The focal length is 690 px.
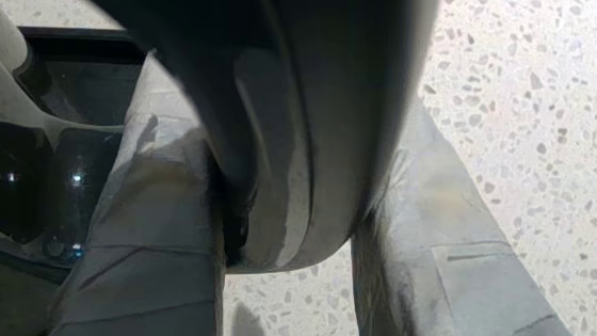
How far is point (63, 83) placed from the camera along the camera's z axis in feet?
0.76

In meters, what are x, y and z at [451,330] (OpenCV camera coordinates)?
(0.015, 0.016, 0.073)

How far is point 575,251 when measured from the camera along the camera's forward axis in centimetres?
24.0

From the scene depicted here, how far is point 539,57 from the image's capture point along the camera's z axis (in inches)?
10.12

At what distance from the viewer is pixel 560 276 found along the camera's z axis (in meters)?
0.24

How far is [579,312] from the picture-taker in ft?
0.77

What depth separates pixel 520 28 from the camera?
0.26 meters

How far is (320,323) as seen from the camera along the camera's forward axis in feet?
0.75

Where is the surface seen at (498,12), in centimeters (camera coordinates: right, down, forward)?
(7.3, -5.8, 26.1)

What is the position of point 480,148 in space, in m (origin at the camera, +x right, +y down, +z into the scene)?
(0.062, -0.007, 0.247)

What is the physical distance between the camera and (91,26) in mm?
240

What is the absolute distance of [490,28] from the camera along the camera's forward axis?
259 mm
